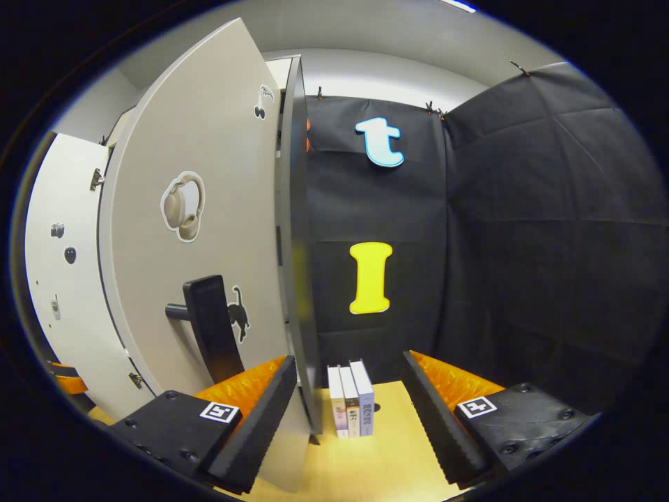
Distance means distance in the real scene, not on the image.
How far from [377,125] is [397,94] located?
0.324 metres

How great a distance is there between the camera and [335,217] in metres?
0.783

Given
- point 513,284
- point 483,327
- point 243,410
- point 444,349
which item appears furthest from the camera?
point 444,349

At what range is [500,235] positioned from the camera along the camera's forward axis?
58.0 cm

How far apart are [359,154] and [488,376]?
42.71 inches

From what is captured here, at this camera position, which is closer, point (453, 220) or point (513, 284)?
point (513, 284)

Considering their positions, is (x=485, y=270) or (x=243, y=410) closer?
(x=243, y=410)

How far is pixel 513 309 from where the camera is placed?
0.504 metres

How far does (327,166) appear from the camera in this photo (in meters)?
0.771

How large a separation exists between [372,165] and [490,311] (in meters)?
0.753

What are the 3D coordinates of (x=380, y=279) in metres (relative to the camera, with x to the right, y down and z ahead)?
(0.175, 0.124, 0.819)

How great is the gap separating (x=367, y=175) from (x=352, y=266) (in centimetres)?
39.6

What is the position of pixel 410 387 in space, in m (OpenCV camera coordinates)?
(0.046, 0.095, 0.106)

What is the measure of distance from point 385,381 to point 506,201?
988 millimetres

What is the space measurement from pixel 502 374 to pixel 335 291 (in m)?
0.723

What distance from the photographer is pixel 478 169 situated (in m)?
0.647

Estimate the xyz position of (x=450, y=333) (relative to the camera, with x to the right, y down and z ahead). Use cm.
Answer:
(49.2, 39.8, 79.1)

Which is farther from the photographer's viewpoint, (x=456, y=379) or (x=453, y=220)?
(x=453, y=220)

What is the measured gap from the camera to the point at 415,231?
83.6 centimetres

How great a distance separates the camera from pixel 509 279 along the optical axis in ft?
1.753

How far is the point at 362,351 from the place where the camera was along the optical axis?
825mm

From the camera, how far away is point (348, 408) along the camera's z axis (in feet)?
1.286

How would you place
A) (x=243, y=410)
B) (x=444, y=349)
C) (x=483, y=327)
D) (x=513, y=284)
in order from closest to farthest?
1. (x=243, y=410)
2. (x=513, y=284)
3. (x=483, y=327)
4. (x=444, y=349)
